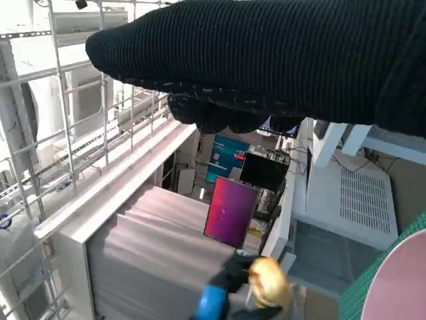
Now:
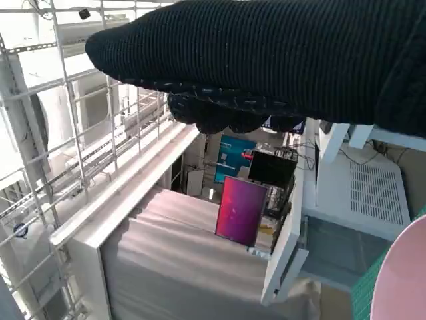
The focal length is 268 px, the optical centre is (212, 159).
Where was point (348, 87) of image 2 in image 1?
on the gripper
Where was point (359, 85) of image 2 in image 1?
on the gripper
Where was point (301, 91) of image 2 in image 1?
on the gripper
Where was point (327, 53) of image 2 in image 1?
on the gripper
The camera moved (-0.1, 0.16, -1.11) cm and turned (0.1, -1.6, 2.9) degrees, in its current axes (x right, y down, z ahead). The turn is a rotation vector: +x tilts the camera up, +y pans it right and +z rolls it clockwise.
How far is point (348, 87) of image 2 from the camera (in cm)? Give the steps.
In image 1: it moves with the camera, so can't triangulate
Depth ≈ 6.0 cm
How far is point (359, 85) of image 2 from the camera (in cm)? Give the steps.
In image 1: it moves with the camera, so can't triangulate
Depth ≈ 5.9 cm
